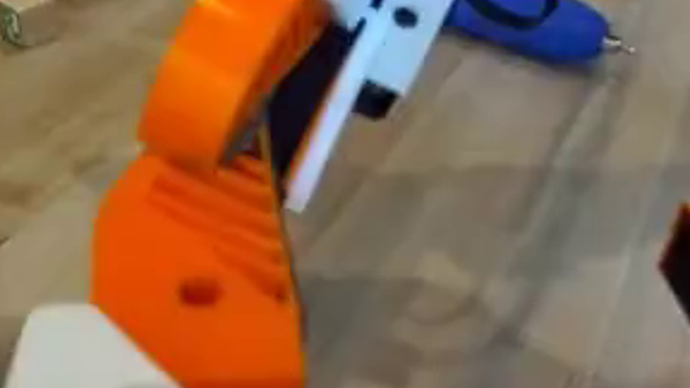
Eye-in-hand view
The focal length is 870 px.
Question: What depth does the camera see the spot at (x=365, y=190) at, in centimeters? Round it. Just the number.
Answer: 49

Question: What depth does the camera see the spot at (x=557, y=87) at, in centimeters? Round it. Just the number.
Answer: 60

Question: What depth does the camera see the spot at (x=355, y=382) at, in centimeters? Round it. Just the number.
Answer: 38

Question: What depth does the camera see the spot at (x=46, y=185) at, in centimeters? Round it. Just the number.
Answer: 47

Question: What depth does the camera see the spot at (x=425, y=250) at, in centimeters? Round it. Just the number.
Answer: 45

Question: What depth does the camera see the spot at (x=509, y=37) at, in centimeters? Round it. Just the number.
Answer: 63

